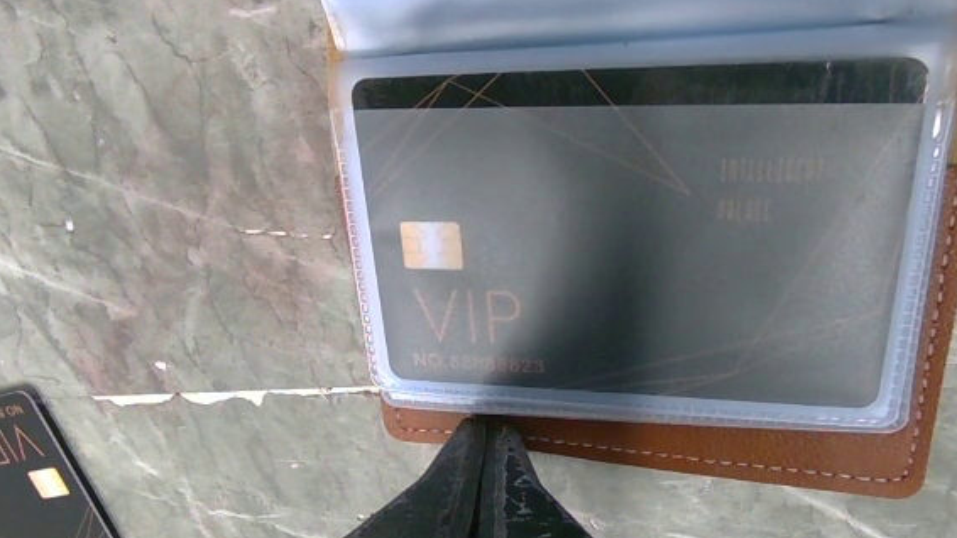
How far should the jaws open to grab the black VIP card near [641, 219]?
roughly 5.2 centimetres
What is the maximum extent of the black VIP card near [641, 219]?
close to 8.4 centimetres
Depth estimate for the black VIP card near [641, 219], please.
Roughly 11.5 centimetres.
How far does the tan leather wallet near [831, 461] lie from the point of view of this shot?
I'd say 12.8 centimetres.
